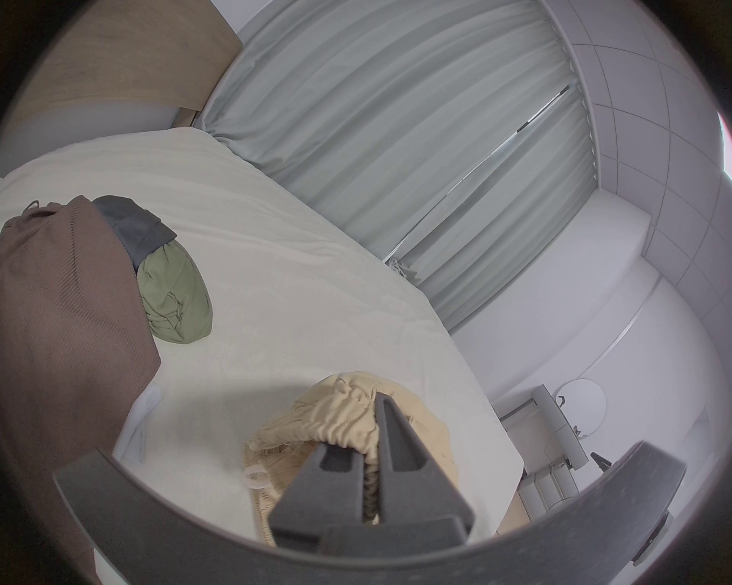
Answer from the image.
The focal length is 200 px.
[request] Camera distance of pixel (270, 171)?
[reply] 34.8 inches
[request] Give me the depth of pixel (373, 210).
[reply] 46.3 inches
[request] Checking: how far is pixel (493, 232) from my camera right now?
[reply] 56.7 inches
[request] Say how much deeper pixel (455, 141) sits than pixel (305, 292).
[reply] 19.6 inches
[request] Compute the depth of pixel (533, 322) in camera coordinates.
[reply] 64.5 inches
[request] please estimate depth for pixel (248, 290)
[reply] 12.8 inches
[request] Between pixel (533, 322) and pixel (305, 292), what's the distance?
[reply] 87.8 inches
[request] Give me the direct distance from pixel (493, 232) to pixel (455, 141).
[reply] 32.7 inches
